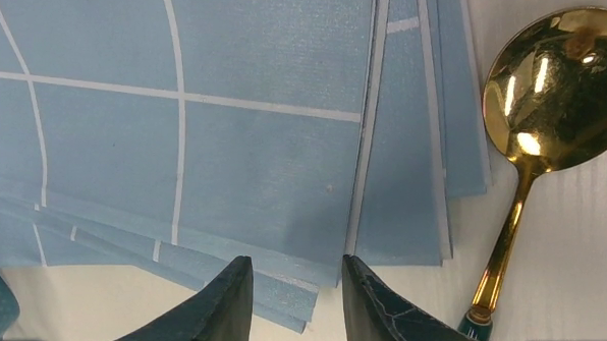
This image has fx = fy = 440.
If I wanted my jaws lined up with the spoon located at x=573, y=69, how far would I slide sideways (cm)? right by 7.5 cm
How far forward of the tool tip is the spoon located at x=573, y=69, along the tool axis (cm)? about 2.2 cm
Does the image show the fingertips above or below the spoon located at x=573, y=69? below
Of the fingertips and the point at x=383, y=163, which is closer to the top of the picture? the point at x=383, y=163
